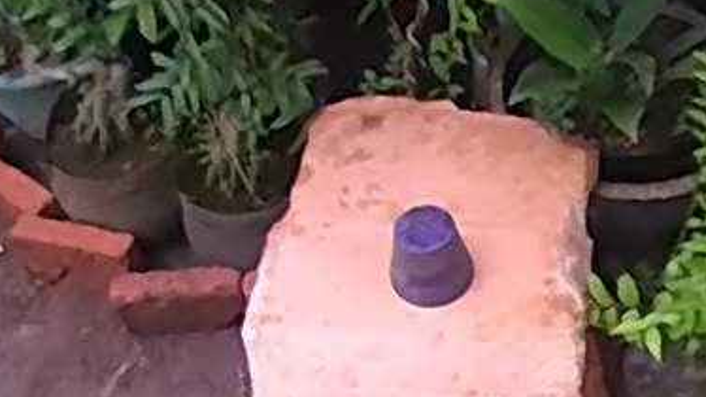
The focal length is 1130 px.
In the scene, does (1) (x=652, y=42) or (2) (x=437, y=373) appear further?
(1) (x=652, y=42)

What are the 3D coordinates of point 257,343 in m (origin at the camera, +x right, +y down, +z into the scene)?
(-0.113, 0.171, 1.346)

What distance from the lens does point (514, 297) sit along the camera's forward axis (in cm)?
131.2

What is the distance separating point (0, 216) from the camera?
1.903 m

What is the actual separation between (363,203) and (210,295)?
1.339 feet

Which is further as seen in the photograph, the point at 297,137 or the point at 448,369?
the point at 297,137

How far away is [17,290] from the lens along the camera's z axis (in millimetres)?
1881

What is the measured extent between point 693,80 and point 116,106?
0.832 meters

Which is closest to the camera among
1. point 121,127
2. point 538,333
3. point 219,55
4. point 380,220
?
point 538,333

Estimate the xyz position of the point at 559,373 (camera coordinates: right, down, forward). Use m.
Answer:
(0.230, 0.194, 1.244)

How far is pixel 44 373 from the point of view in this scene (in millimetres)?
1782

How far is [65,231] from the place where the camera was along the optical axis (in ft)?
6.085

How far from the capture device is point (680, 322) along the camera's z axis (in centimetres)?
116.5

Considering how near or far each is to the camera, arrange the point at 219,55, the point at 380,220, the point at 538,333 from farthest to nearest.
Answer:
1. the point at 219,55
2. the point at 380,220
3. the point at 538,333

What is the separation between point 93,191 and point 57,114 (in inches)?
5.16

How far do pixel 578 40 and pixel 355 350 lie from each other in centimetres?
56.0

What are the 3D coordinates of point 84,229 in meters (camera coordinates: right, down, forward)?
(-0.427, 0.051, 1.839)

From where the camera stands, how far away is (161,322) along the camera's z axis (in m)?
1.752

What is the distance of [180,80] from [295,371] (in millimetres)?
424

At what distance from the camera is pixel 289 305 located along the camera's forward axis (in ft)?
4.445

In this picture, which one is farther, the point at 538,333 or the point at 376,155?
the point at 376,155

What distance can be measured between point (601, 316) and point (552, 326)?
2.84 inches

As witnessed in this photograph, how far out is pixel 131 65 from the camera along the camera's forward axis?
1.673 meters
